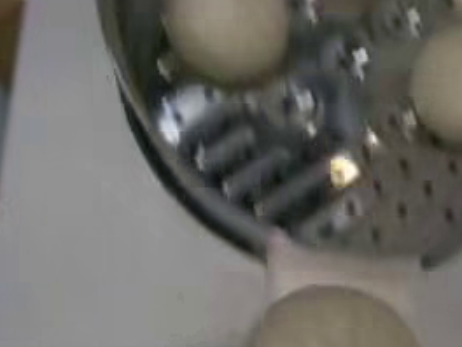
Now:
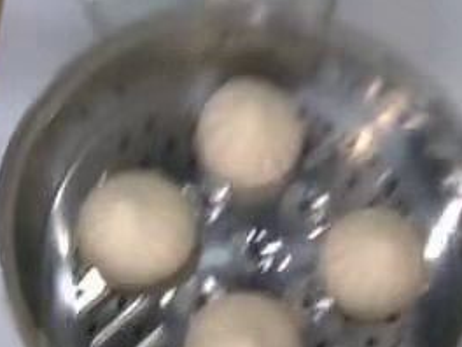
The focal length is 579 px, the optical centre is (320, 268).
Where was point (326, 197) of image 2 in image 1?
[422, 13]
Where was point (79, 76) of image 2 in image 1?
out of view
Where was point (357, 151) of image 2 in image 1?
out of view
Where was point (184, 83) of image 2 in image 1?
out of view
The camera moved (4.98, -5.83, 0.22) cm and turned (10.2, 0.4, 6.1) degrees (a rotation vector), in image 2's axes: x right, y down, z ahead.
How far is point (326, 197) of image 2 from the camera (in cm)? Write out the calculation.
Same point in image 1: (422, 13)
Lens distortion: small
Corrected for the turn = (422, 13) rotated by (-10.2, -0.4, -6.1) degrees = (391, 120)
Shift in y = 120 − 197 = -77 px
Pixels from centre = 120 − 268 = -148 px
Depth = (focal length × move down − pixels from centre × move ahead) ÷ shift = (579 × (-5.83) − (-148) × 0.22) ÷ (-77) = (-3375.57 − (-32.56)) ÷ (-77) = -3343.01 ÷ (-77) = 43.4 cm
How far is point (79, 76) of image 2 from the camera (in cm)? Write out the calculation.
Same point in image 1: out of view, so can't triangulate
Estimated depth ≈ 35.6 cm
